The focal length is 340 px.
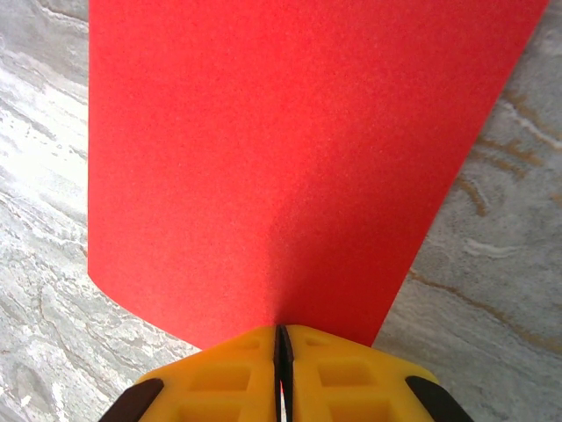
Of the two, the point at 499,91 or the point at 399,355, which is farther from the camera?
the point at 399,355

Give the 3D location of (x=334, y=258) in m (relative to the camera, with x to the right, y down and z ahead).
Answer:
(0.012, 0.011, 0.079)

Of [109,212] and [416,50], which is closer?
[416,50]

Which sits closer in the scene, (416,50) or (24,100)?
(416,50)

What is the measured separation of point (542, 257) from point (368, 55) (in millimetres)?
49

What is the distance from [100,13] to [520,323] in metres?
0.119

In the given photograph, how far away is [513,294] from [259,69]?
0.224 ft

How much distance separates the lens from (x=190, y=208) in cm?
9.2

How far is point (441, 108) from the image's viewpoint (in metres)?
0.061

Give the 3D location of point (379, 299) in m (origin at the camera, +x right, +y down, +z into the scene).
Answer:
(0.022, 0.020, 0.078)

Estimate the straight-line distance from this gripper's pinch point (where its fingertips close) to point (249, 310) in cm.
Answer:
1.3

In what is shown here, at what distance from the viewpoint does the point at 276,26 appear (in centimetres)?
6.9

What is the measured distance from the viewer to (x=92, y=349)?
0.137 metres

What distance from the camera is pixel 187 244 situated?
9.6cm

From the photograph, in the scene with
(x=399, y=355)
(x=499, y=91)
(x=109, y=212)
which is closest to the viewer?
(x=499, y=91)

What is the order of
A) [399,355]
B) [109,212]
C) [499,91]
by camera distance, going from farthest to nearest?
1. [109,212]
2. [399,355]
3. [499,91]

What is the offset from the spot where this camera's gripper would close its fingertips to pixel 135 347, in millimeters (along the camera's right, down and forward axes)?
(-54, 14, 31)

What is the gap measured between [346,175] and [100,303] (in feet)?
0.343

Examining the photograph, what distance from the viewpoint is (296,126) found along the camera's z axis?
73 millimetres

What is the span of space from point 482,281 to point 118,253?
0.102 metres

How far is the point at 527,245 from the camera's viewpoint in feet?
0.205

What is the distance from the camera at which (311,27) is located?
6.6cm

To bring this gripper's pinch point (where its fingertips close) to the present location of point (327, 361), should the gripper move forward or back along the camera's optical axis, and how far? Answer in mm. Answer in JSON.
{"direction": "back", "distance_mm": 23}

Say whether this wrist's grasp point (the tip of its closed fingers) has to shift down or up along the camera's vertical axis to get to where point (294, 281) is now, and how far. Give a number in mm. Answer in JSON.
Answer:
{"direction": "up", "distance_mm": 18}

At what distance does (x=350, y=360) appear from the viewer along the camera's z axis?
71 mm

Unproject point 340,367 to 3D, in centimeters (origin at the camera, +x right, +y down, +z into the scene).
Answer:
(1.2, 3.3, 7.1)
